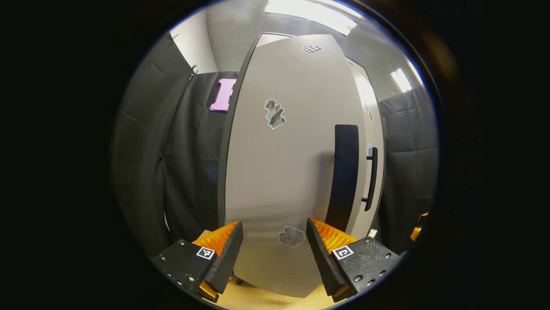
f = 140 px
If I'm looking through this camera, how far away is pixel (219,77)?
Around 95.2cm.

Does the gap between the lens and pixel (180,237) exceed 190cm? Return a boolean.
False

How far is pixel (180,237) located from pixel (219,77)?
Close to 164.5cm.

